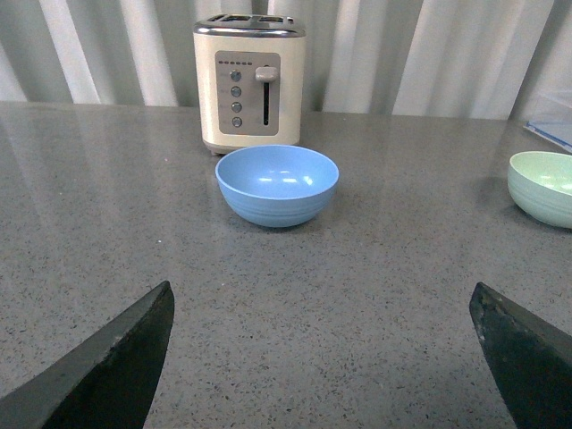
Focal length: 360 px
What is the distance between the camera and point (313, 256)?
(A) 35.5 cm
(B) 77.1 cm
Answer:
(A)
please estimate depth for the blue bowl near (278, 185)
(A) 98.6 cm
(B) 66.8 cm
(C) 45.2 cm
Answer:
(C)
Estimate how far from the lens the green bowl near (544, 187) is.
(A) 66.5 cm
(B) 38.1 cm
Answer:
(B)
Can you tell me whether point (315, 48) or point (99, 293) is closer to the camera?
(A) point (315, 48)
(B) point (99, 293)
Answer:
(B)
